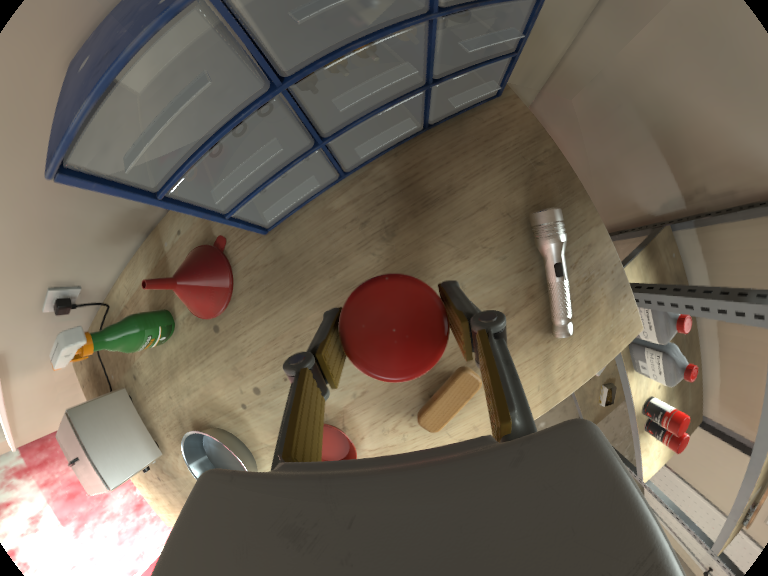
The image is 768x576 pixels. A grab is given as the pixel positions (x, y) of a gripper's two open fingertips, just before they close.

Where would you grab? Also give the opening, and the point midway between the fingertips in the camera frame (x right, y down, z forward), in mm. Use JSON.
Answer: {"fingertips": [[528, 273], [571, 273]], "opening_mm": 68, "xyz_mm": [215, -19, 314]}

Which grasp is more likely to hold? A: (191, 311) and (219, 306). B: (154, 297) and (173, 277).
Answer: B

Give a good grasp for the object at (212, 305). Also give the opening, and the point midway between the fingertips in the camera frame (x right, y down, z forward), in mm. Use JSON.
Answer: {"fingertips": [[164, 305], [167, 262]], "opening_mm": 54, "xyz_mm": [-276, -5, 275]}

